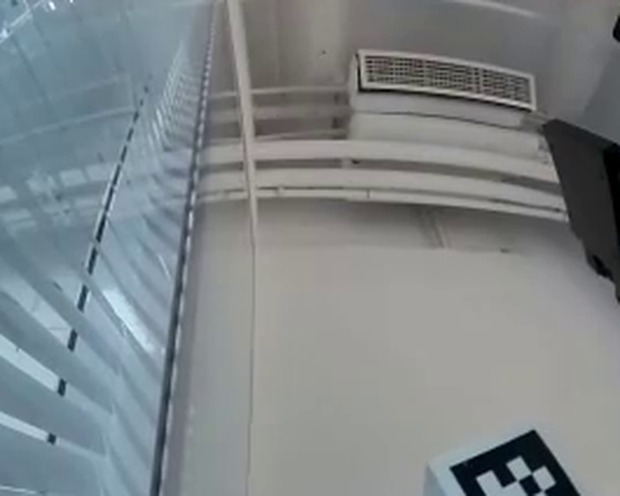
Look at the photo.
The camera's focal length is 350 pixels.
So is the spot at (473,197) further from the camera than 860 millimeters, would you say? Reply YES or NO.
YES

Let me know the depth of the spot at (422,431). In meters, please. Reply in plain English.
Relative to the camera, the spot at (422,431) sits at a depth of 1.435 meters.

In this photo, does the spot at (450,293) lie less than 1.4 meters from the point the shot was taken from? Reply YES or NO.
NO

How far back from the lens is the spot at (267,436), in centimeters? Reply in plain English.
The spot at (267,436) lies at roughly 127.1 centimeters from the camera.

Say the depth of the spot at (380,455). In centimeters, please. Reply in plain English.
The distance between the lens and the spot at (380,455) is 133.0 centimeters.

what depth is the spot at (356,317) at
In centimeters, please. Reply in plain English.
The spot at (356,317) has a depth from the camera of 174.9 centimeters.

